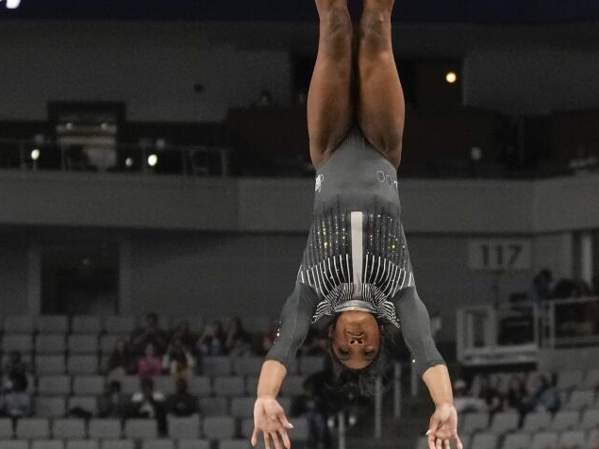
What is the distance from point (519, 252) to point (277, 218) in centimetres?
345

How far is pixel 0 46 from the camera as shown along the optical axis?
30.5 m

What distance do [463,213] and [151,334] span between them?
572cm

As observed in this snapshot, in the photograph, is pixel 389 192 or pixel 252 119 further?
pixel 252 119

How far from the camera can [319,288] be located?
935 cm

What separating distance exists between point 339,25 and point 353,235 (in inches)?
40.0

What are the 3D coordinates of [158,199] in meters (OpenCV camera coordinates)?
(-1.91, -0.34, 28.06)

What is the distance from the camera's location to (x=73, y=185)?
90.6 feet

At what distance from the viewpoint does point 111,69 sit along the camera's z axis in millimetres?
30497

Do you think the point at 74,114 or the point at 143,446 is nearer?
the point at 143,446

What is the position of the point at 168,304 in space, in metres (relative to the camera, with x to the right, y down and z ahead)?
(-1.88, 1.14, 29.79)

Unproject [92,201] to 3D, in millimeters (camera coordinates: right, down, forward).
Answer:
(-2760, -309, 27758)

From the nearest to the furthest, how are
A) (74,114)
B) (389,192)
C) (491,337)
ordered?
(389,192) < (491,337) < (74,114)

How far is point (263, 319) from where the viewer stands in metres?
27.6

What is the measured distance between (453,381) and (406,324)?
53.0 feet

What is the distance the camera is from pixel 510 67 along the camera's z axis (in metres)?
30.5

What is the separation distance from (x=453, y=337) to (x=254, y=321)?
9.11ft

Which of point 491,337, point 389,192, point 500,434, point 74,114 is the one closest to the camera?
point 389,192

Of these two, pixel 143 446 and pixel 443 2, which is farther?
pixel 443 2

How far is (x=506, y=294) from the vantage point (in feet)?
96.2

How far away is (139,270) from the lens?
29938mm

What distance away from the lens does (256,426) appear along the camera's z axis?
891 cm

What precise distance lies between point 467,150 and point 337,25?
65.2 ft
